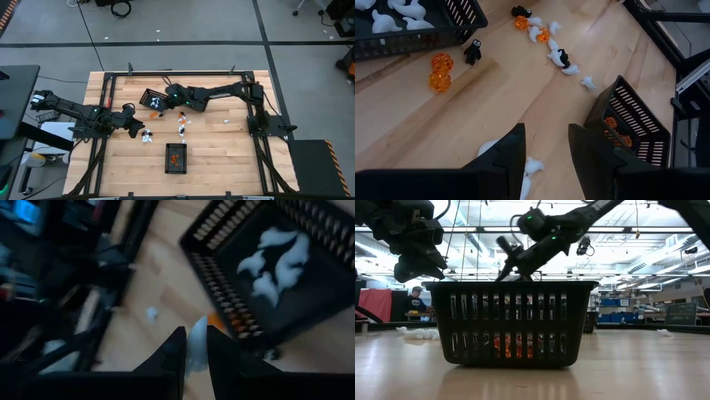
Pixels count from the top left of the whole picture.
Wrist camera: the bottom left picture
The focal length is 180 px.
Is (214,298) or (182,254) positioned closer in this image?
(214,298)

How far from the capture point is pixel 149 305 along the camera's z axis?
0.34m

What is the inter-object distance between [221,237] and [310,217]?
95 mm

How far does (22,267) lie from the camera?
0.31 metres

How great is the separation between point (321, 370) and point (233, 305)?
0.09m

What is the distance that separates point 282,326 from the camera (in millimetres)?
174

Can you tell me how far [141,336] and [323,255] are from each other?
0.29m

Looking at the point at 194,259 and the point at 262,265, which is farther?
the point at 194,259

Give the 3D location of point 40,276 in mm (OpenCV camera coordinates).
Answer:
(-235, -41, 307)

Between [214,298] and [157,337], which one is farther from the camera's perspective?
[157,337]

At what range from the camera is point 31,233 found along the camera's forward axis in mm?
344

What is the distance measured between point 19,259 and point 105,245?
0.697ft

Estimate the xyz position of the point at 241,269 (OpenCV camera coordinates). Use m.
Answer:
(0.073, -0.036, 0.210)

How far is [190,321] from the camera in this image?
261 mm

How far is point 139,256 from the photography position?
392 millimetres

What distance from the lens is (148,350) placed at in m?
0.32

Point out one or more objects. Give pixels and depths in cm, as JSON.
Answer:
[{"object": "small white trinket", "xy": [197, 343], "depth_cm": 10.4}]

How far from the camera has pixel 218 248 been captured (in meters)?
0.24
